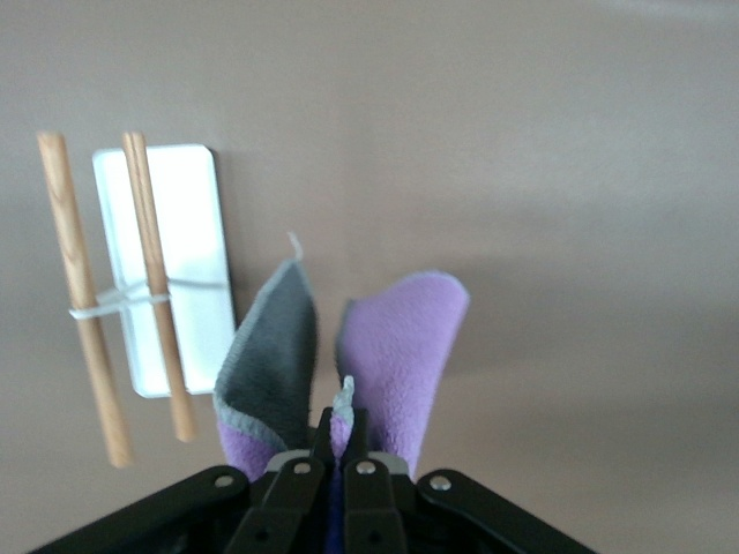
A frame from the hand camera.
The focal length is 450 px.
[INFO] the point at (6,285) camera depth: 43.0 cm
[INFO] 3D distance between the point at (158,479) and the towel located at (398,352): 39.3 cm
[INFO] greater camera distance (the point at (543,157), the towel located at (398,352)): the point at (543,157)
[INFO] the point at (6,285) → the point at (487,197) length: 47.8 cm
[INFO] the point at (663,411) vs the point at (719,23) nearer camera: the point at (719,23)
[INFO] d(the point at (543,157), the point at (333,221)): 21.6 cm
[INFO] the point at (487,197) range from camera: 44.3 cm
